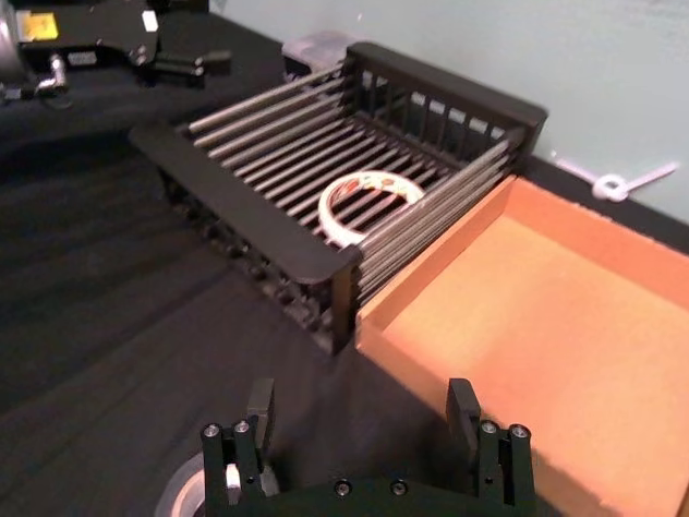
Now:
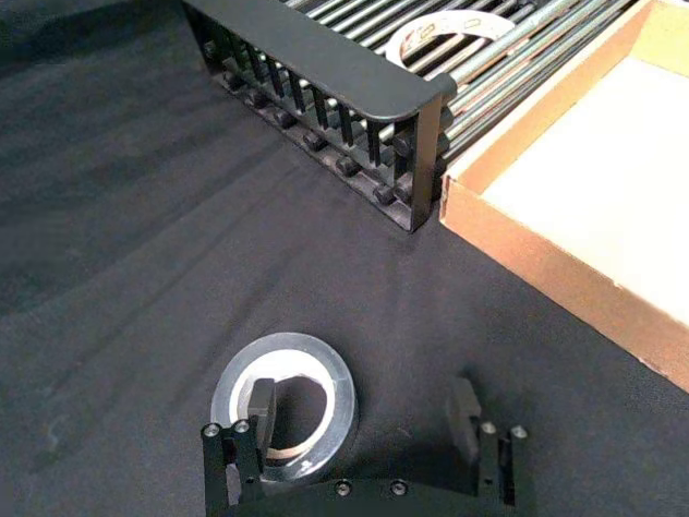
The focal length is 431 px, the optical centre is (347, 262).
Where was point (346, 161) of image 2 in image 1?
[282, 294]
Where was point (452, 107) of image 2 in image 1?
[362, 264]
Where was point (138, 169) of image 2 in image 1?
[99, 289]
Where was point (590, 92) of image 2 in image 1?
[475, 241]
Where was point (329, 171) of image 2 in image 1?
[268, 299]
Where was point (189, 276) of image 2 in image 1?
[139, 391]
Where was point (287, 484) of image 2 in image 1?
out of view
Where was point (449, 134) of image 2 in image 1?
[360, 283]
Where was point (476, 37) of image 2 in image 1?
[391, 193]
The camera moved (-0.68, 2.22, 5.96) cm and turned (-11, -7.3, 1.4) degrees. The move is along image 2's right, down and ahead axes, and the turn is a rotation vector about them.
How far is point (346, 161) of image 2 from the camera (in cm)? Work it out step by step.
Match in image 1: (282, 294)
Lens distortion: small
With the camera's turn undone = (282, 294) rotated by (11, 7.3, -1.4) degrees = (337, 212)
Disparity in y = 212 − 161 = 51 px
Pixels from centre = 212 − 262 = -50 px
Depth = (focal length × move down − pixels from centre × move ahead) / disparity = (431 × 2.22 − (-50) × 5.96) / 51 = (956.82 − (-298)) / 51 = 1254.82 / 51 = 24.6 cm
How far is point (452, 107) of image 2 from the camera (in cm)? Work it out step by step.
Match in image 1: (362, 264)
Lens distortion: small
With the camera's turn undone = (362, 264) rotated by (11, 7.3, -1.4) degrees = (417, 179)
Disparity in y = 179 − 107 = 72 px
Pixels from centre = 179 − 262 = -83 px
Depth = (focal length × move down − pixels from centre × move ahead) / disparity = (431 × 2.22 − (-83) × 5.96) / 72 = (956.82 − (-494.68)) / 72 = 1451.5 / 72 = 20.2 cm
